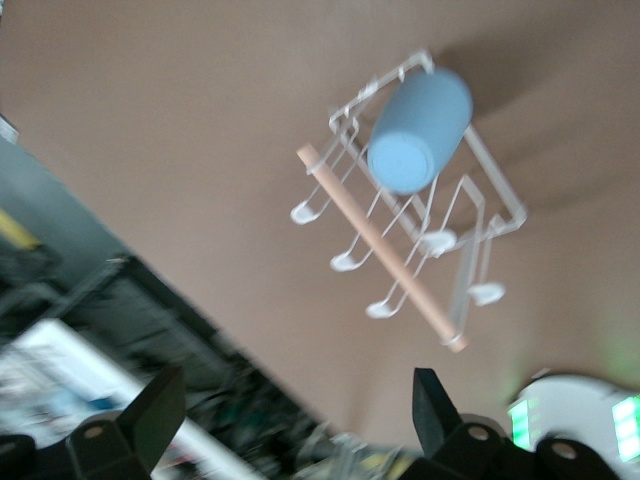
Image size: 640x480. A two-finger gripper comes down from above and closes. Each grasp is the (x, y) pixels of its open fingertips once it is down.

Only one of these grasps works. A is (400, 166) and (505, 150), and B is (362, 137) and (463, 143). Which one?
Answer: B

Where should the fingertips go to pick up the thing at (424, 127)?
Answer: [[364, 119], [462, 161]]

